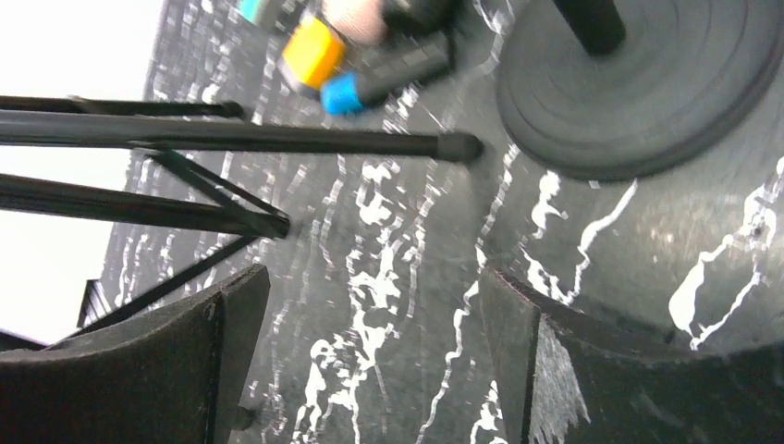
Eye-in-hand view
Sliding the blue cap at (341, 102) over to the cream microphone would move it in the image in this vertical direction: up.
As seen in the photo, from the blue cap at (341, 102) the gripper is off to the right.
